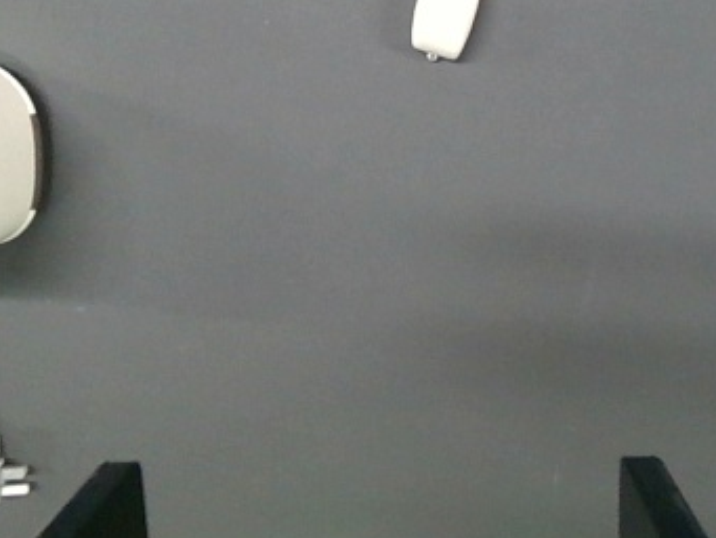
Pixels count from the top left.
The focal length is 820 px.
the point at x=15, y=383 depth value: 26.5 inches.
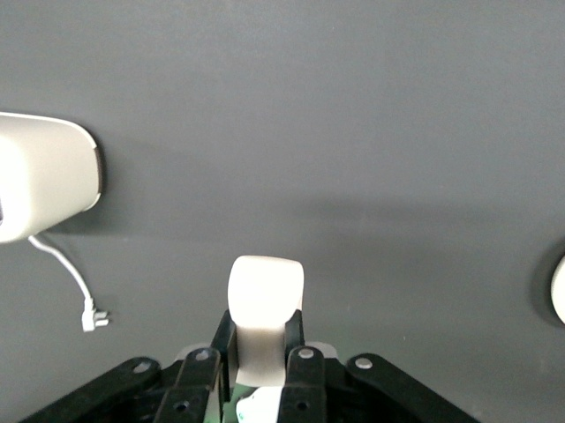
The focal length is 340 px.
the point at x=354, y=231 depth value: 21.1 inches.
